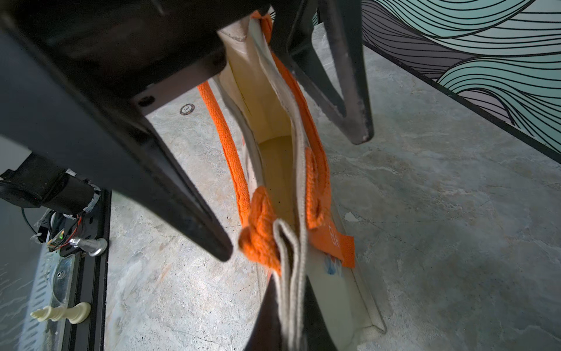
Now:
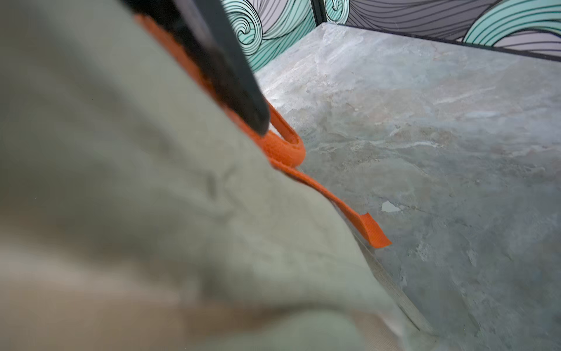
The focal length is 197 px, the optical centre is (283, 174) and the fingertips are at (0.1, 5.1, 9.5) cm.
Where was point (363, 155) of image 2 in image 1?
[338, 168]
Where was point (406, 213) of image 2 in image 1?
[362, 224]
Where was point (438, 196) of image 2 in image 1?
[387, 215]
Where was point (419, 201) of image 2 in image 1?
[373, 216]
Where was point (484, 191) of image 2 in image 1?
[419, 217]
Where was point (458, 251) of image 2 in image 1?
[391, 259]
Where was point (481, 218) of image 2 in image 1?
[412, 237]
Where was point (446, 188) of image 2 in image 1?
[394, 209]
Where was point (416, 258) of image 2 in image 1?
[362, 260]
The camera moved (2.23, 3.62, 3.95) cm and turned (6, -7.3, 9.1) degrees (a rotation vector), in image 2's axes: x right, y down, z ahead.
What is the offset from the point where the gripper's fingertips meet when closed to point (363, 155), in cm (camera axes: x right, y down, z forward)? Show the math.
Same point in image 1: (338, 168)
Lens distortion: small
Corrected for the turn = (338, 168) rotated by (-6, 7.3, -9.1) degrees = (366, 178)
Parallax in y = 178 - 155 = 23 px
Pixels from centre = 178 - 174 = 4 px
Depth = (focal length * move down - pixels from centre * move ahead) / parallax = (197 * 3.62 - 4 * 3.95) / 23 = (713.14 - 15.8) / 23 = 697.34 / 23 = 30.3 cm
Right of the camera ≈ 12.1 cm
Down from the camera ≈ -2.7 cm
Offset = (right, down, depth) - fingertips = (12.1, -2.7, 30.3) - (0.1, 5.1, 9.5) = (12.0, -7.8, 20.8) cm
Between the fingers? no
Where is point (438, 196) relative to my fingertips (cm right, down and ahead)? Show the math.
Same point in image 1: (387, 215)
Lens distortion: small, but non-square pixels can throw off triangulation
Estimated depth ≈ 24.1 cm
Right of the camera = (x - centre x) * depth / focal length = (438 - 283) * 24.1 / 197 = 19.0 cm
Down from the camera = (y - centre y) * depth / focal length = (196 - 174) * 24.1 / 197 = 2.7 cm
Offset = (right, down, depth) - fingertips = (19.0, 2.7, 24.1) - (0.1, 5.1, 9.5) = (18.9, -2.4, 14.6) cm
Between the fingers? no
